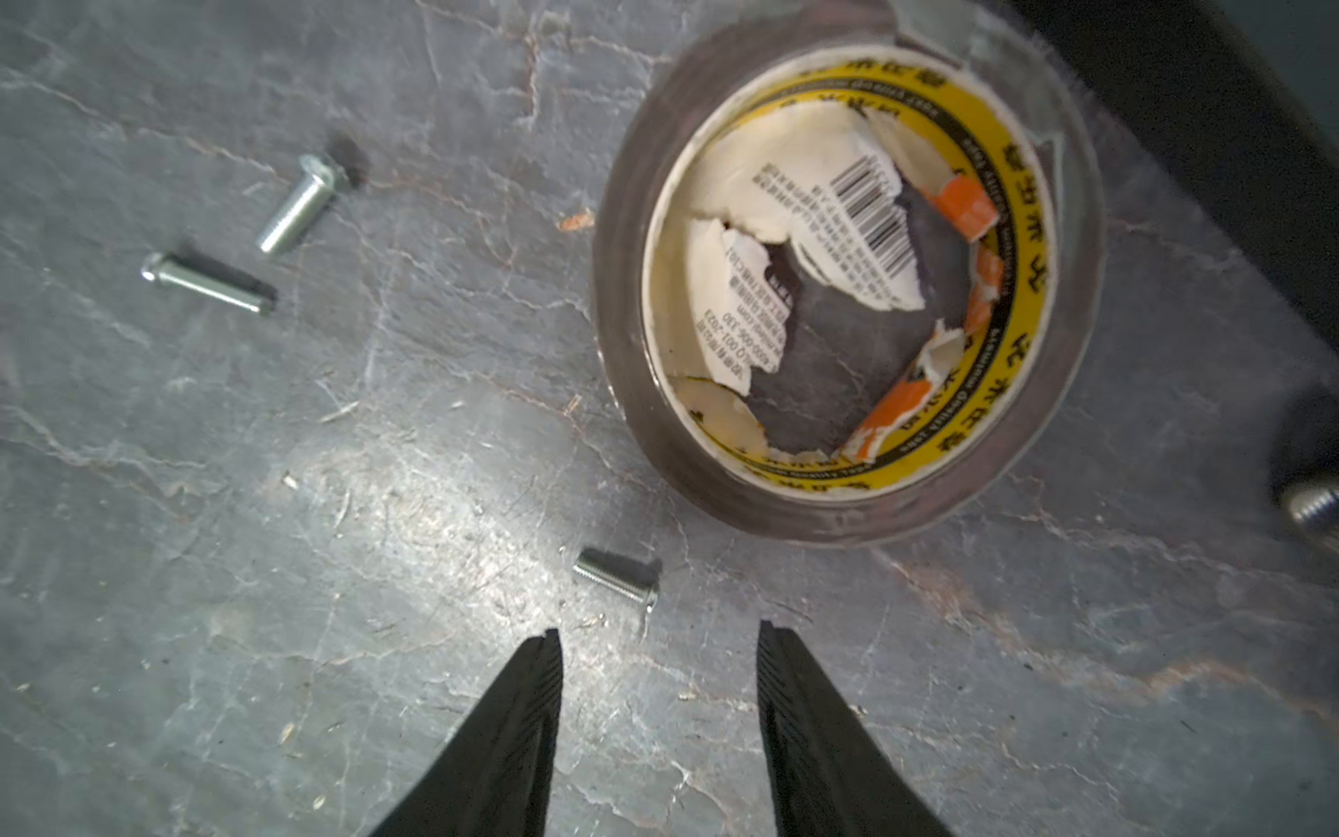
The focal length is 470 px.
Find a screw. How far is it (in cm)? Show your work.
Location: (323, 181)
Edges: (256, 241), (333, 162)
Apparent size = √((333 − 256)² + (241 − 162)²) = 110 px
Real size ≈ 2.3 cm
Depth = focal length × real size / apparent size = 470 × 2.3 / 110 = 9.8 cm
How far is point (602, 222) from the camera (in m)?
0.087
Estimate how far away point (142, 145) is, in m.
0.099
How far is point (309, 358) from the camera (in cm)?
10.8
